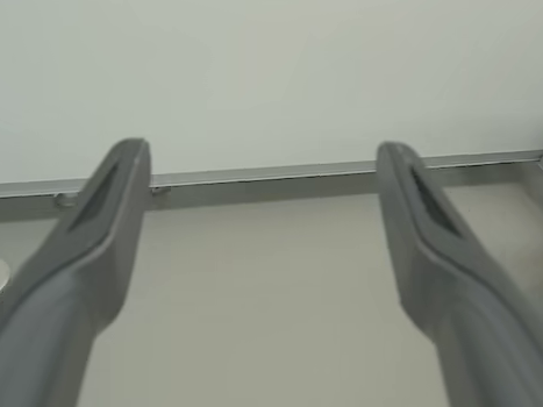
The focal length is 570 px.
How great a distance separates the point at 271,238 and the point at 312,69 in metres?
0.223

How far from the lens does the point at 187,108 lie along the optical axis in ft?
1.953

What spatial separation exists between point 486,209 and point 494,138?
0.352ft

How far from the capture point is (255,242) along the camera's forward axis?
70.4 cm

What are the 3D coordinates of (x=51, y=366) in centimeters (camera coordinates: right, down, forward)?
(-2.7, 2.0, 7.1)

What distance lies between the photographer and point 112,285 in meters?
0.086

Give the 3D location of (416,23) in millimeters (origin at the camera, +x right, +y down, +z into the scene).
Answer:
(157, -194, 597)

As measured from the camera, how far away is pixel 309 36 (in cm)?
57.2

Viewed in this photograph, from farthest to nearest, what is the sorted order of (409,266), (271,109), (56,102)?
(271,109) → (56,102) → (409,266)

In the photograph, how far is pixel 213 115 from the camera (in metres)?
0.611

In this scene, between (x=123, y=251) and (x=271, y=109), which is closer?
(x=123, y=251)

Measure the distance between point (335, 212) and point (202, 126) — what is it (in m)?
0.237

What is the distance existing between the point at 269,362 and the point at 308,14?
0.353 metres

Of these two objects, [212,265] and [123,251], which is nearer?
[123,251]

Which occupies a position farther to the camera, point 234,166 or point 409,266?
point 234,166

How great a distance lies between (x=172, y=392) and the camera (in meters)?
0.558

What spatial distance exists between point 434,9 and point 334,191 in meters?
0.289

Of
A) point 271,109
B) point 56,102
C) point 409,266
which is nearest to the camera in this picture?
point 409,266

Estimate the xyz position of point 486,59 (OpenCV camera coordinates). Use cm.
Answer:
(25.4, -16.9, 66.0)

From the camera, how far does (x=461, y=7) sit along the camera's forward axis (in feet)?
1.961

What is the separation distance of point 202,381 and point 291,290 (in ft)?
0.484

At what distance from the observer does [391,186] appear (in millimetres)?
97

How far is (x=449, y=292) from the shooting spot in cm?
7.9
